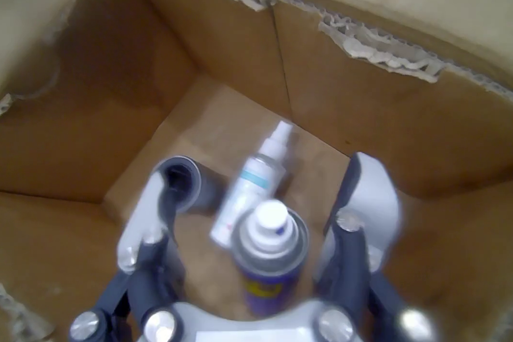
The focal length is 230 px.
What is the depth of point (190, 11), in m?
0.176
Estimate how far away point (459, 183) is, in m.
0.138
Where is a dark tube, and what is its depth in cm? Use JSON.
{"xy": [189, 184], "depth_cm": 20.1}
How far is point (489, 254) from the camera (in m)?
0.087
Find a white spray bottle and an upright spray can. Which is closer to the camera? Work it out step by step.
White spray bottle: at (253, 186), depth: about 21.7 cm
Upright spray can: at (271, 258), depth: about 10.2 cm
Compare the depths: 10.2 < 21.7
Answer: upright spray can
